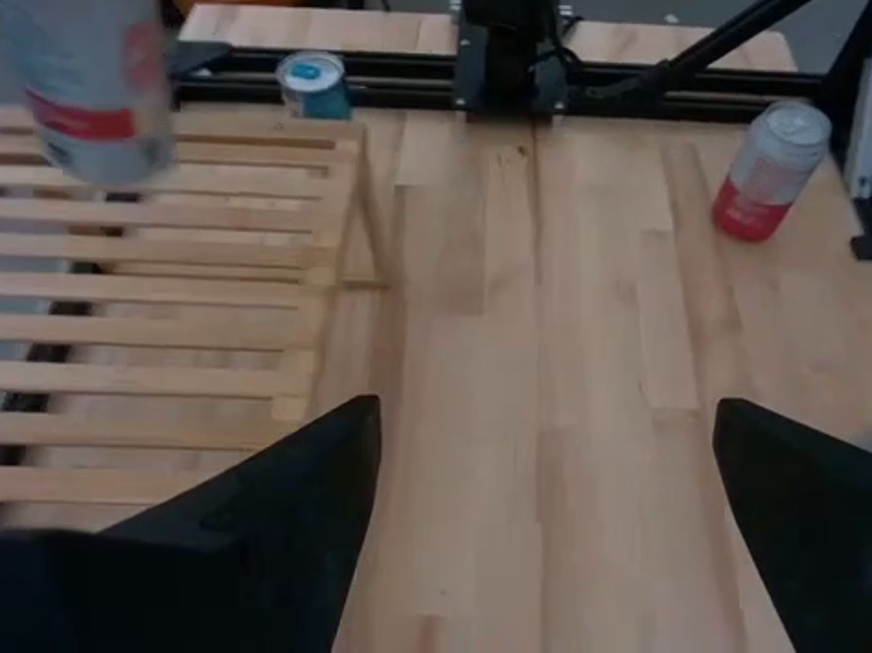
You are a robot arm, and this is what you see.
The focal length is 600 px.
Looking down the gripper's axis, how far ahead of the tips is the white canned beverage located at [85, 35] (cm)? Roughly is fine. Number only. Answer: 16
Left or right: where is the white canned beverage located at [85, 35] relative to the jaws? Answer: left
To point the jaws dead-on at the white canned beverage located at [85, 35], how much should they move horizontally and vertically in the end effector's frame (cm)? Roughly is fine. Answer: 18 left; 8 up
